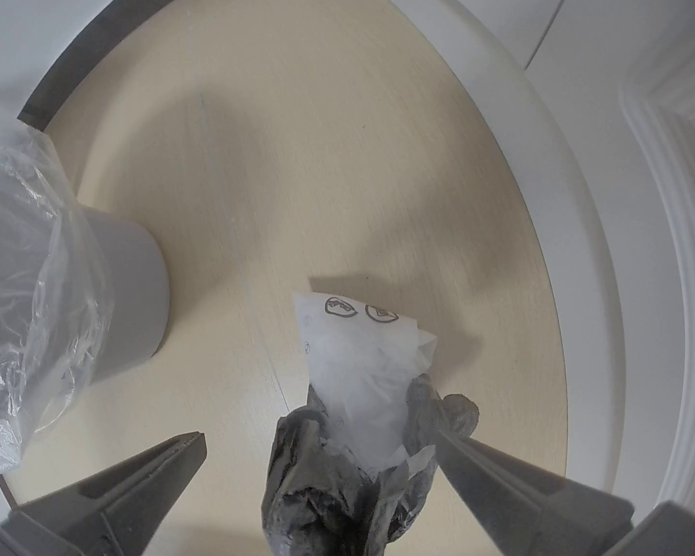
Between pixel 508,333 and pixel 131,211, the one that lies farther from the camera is pixel 131,211.
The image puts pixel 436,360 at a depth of 20.3 cm.
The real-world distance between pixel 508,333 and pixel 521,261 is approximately 6.3 cm.
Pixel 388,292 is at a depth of 21.1 cm.
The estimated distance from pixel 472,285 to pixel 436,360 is 6.9 cm.
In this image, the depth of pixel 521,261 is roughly 20.1 cm.
